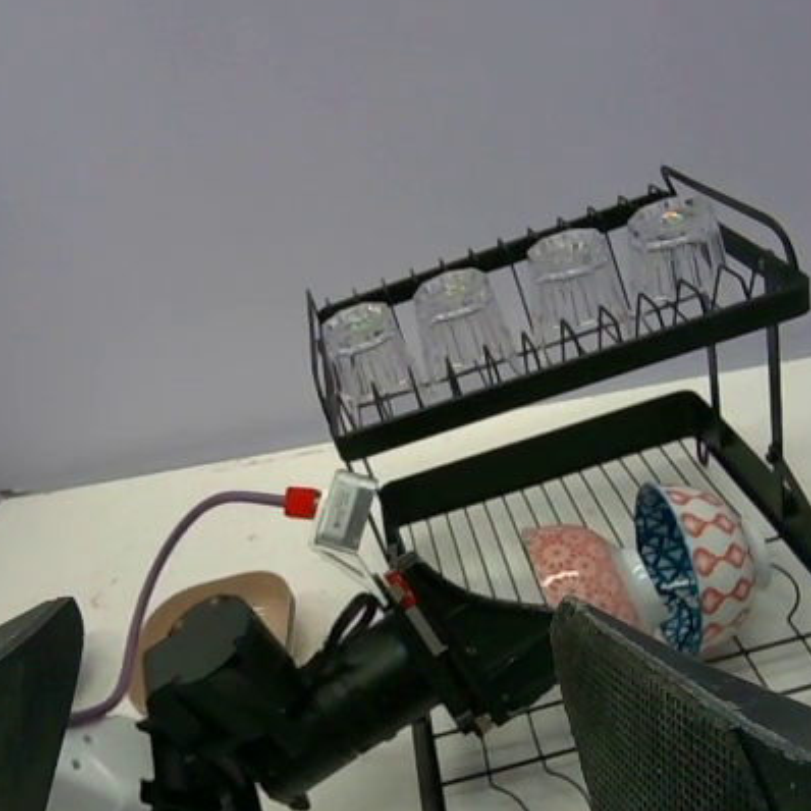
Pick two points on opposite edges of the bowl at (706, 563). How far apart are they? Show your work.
Physical size ≈ 9.6 cm
Edge pixels: (683, 485), (728, 637)
Size in the image = √((728 - 683)² + (637 - 485)²) = 159 px
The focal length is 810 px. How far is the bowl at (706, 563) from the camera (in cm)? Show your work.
Depth = focal length × physical size / size in the image = 810 × 9.6 / 159 = 48.9 cm
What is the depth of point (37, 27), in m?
0.78
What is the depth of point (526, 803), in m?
0.49
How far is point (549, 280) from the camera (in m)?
0.51
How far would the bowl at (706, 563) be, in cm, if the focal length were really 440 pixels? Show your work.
Depth = focal length × physical size / size in the image = 440 × 9.6 / 159 = 26.6 cm
